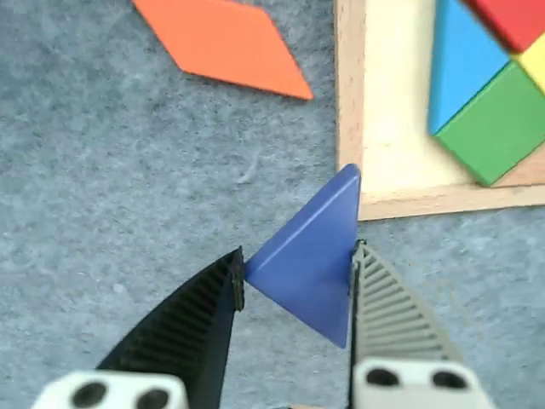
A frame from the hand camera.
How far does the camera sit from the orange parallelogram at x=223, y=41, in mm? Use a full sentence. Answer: Looking through the camera, the orange parallelogram at x=223, y=41 is about 133 mm away.
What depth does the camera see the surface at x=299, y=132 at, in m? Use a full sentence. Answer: The surface at x=299, y=132 has a depth from the camera of 0.157 m.
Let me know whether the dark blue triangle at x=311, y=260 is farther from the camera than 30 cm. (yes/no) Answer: No.
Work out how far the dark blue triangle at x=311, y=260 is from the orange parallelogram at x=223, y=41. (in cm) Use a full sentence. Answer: The orange parallelogram at x=223, y=41 lies at a distance from the dark blue triangle at x=311, y=260 of about 8.0 cm.
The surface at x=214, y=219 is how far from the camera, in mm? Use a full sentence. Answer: In this image, the depth of the surface at x=214, y=219 is roughly 178 mm.
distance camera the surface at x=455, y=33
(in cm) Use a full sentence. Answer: The distance from the camera to the surface at x=455, y=33 is 12.9 cm.
